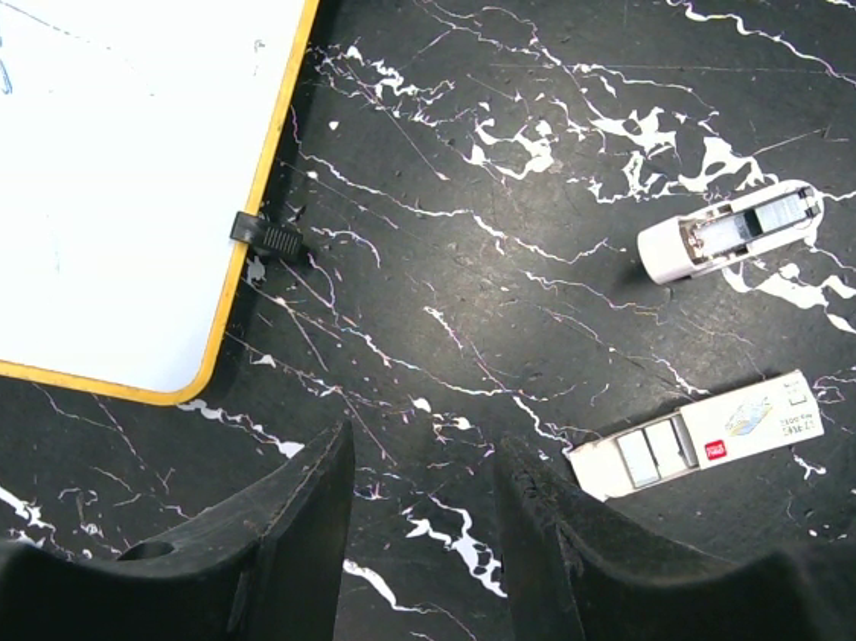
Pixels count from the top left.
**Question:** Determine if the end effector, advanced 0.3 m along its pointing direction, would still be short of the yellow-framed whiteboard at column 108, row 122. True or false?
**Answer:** false

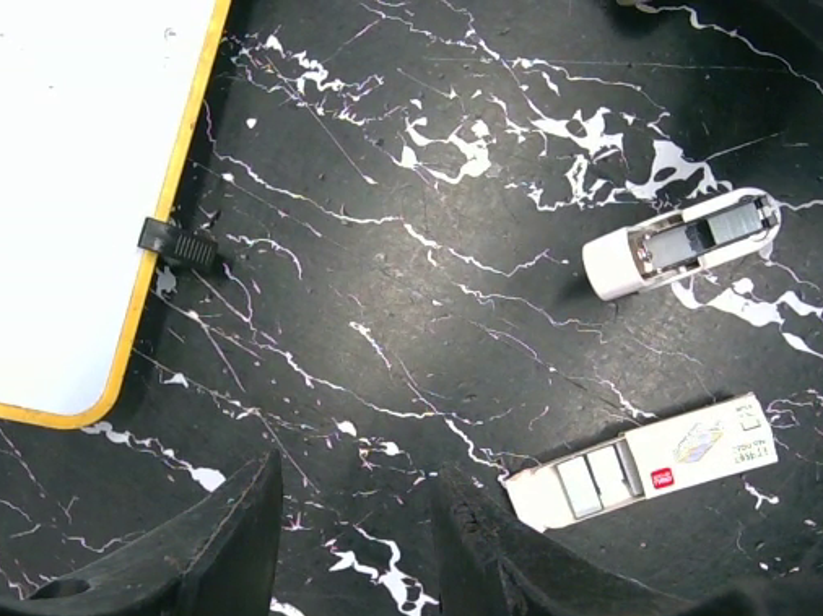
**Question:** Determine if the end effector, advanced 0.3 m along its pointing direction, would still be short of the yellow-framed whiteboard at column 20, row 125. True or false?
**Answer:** false

